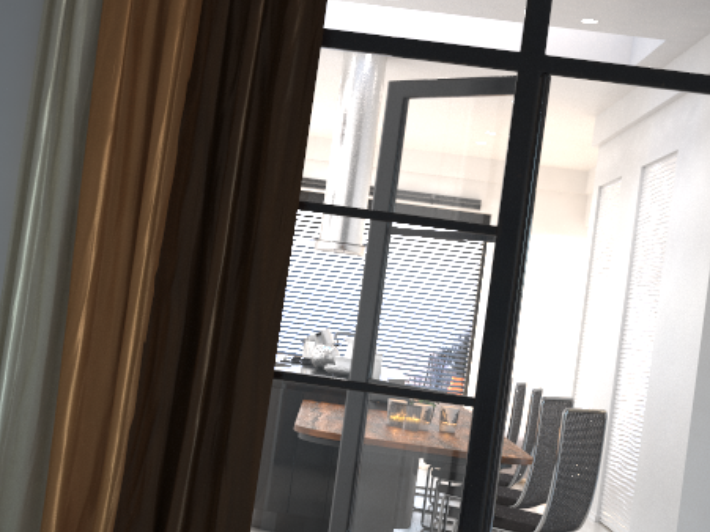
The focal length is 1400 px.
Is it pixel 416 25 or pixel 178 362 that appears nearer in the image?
pixel 178 362

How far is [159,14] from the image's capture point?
12.8 ft

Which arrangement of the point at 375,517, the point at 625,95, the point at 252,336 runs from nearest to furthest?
the point at 252,336 → the point at 375,517 → the point at 625,95

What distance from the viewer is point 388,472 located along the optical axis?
4173 millimetres

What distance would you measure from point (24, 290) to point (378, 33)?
1305 mm

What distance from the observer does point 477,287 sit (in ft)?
13.8

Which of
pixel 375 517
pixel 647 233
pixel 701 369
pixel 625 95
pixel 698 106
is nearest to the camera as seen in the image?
pixel 375 517

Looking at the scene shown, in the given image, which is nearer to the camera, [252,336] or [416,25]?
[252,336]

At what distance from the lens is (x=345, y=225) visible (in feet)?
13.8

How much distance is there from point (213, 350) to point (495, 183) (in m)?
1.01

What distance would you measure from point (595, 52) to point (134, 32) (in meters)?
1.37

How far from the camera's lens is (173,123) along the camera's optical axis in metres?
3.91

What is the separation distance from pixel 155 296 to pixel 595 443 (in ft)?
11.2

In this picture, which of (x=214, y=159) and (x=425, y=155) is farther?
(x=425, y=155)

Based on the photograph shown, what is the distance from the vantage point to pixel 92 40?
12.9ft

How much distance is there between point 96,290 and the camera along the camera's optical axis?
3.87 m

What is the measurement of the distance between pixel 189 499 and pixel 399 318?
0.85 meters

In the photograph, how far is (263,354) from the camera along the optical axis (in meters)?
3.78

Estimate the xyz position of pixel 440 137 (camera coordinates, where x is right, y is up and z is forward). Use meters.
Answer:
(0.25, 0.38, 4.21)

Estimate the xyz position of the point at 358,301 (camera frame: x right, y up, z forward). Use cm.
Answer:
(1, -11, 419)

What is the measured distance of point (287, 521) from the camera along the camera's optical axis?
4160mm

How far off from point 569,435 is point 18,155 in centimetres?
338

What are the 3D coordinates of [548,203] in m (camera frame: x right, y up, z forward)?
(2.28, 0.74, 16.80)
